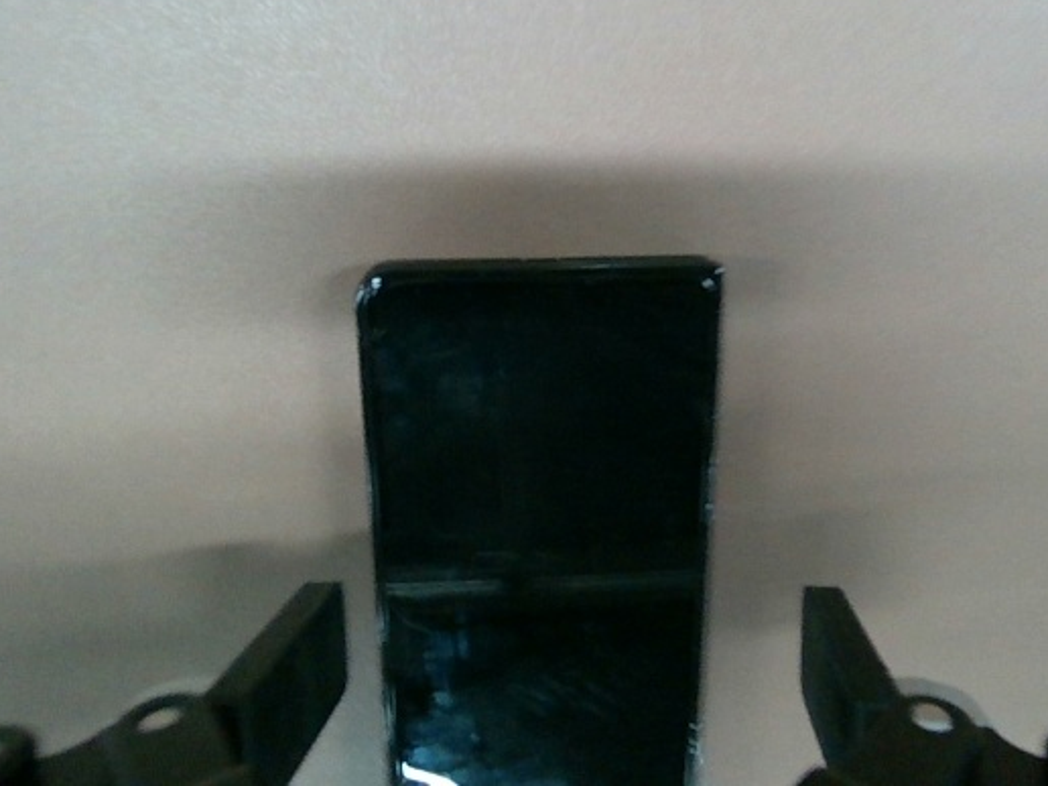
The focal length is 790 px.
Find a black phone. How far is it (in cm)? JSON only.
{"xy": [543, 390], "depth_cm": 14.6}
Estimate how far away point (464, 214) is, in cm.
15.6
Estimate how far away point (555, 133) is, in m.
0.156
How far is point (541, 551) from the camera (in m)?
0.154
